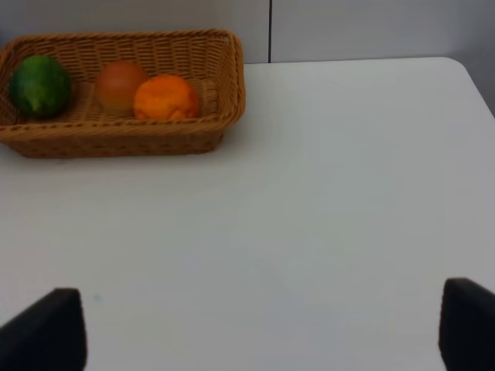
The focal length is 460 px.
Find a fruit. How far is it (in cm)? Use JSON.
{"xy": [40, 89], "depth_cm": 53.5}
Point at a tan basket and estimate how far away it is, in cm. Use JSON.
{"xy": [205, 57], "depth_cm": 62.0}
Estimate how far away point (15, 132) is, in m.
0.469
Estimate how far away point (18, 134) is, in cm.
46.9
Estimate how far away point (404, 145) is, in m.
0.548
